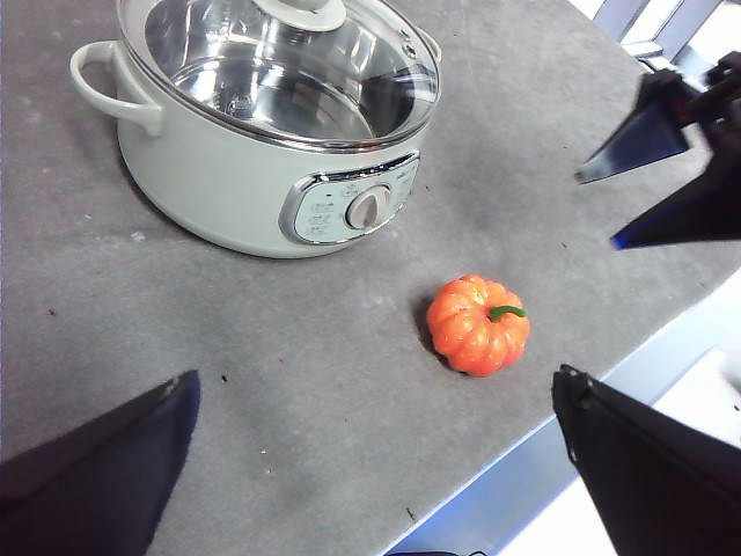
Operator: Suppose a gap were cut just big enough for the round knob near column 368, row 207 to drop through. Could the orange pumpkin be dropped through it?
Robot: no
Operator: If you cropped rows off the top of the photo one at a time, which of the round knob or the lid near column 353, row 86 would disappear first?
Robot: the lid
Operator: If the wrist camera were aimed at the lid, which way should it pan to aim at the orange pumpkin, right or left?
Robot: right
